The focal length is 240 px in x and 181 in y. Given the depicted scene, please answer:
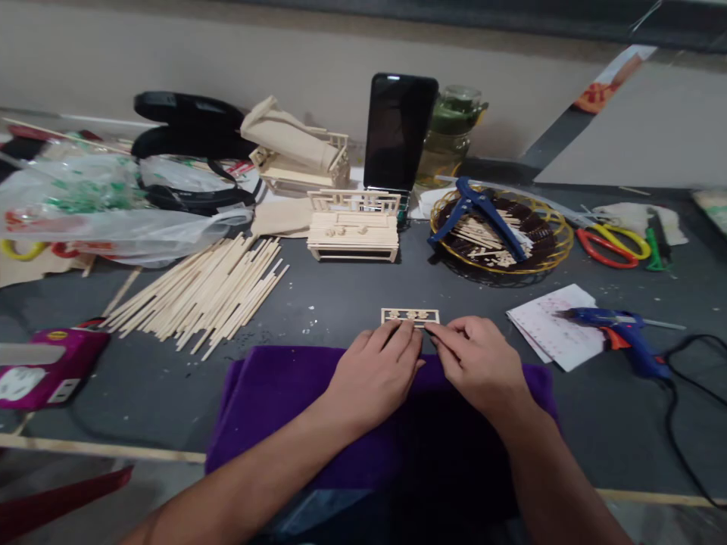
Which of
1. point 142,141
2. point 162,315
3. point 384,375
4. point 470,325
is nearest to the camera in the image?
point 384,375

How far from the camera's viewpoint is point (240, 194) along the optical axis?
381 mm

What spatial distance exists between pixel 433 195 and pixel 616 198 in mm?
423

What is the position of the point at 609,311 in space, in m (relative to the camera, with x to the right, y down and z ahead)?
(0.331, 0.070, 0.298)

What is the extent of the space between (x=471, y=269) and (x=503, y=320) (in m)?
0.11

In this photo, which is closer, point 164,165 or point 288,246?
point 288,246

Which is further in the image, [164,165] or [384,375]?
[164,165]

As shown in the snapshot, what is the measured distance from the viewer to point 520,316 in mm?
310

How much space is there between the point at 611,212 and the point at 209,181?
27.73 inches

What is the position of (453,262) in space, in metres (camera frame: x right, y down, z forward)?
(0.141, -0.021, 0.363)

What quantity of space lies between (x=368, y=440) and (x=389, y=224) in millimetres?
328

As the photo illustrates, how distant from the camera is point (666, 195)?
46.0 cm

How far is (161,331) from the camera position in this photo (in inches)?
12.39

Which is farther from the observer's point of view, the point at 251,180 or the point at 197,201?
the point at 251,180

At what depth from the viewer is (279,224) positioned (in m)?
0.39

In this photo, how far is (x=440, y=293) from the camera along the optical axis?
1.102 ft

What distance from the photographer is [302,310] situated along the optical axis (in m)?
0.33

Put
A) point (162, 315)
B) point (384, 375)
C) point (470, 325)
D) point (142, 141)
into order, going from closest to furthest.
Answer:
point (384, 375) → point (470, 325) → point (162, 315) → point (142, 141)

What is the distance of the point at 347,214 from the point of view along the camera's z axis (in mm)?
347

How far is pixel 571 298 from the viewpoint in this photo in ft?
1.09

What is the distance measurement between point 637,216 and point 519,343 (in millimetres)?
383

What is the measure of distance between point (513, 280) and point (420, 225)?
186mm

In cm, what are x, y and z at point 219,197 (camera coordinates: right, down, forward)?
(-20.8, -14.5, 36.5)
